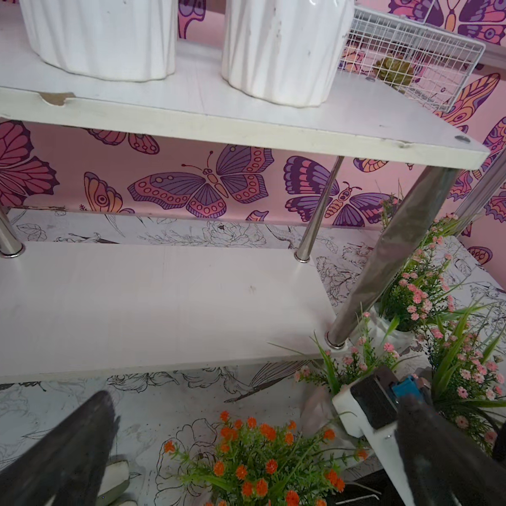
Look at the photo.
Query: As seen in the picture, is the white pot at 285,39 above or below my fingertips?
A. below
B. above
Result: B
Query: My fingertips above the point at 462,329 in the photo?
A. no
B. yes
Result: A
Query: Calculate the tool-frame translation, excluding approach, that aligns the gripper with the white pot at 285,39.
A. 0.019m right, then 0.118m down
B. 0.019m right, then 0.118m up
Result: B
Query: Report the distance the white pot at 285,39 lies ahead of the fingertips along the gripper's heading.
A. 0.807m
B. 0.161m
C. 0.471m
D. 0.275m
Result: B
